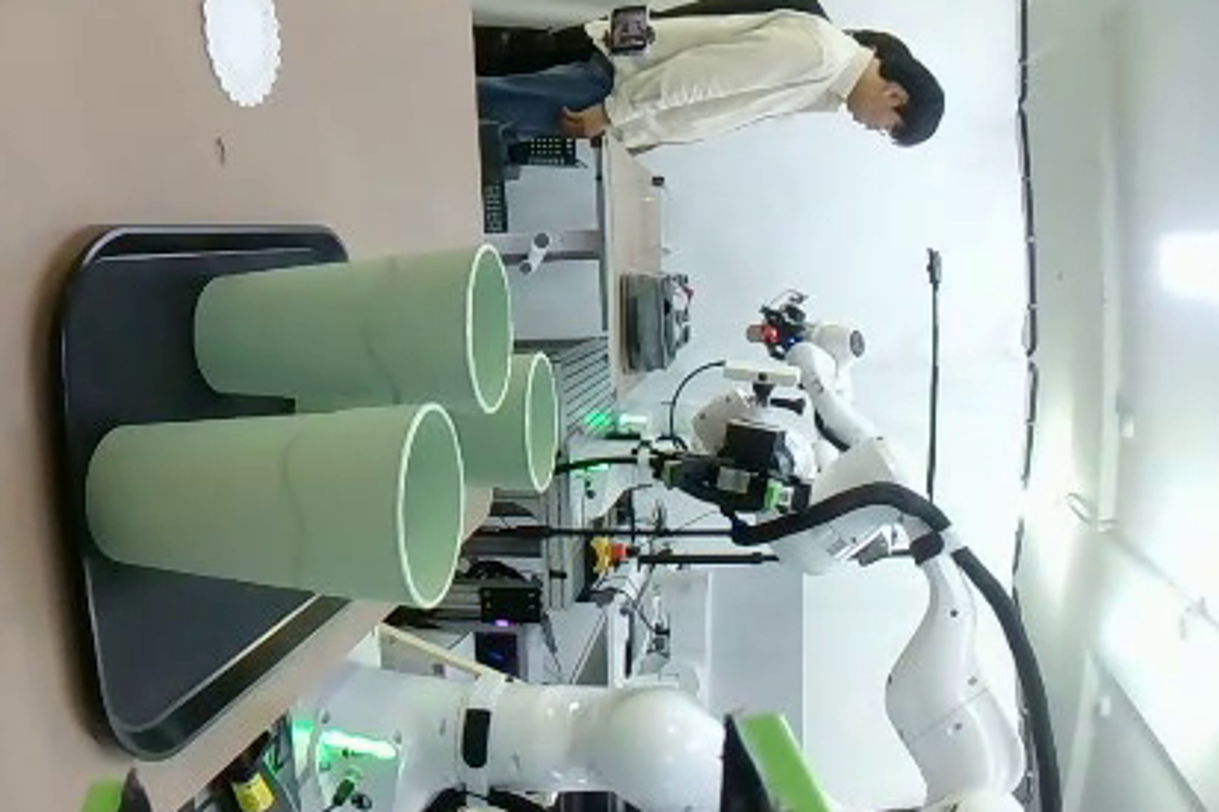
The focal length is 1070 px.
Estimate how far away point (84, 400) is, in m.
0.467
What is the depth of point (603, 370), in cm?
240.1
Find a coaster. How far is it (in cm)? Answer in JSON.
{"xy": [243, 28], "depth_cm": 64.0}
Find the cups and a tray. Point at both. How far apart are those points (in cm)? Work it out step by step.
Cups: pixel (281, 497), depth ≈ 42.0 cm
Tray: pixel (163, 680), depth ≈ 53.9 cm
Difference across the image ≈ 14.3 cm
Depth difference = 53.9 − 42.0 = 11.9 cm
Distance = √(difference across the image² + depth difference²) = √(14.3² + 11.9²) = 18.6 cm
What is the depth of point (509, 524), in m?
2.465
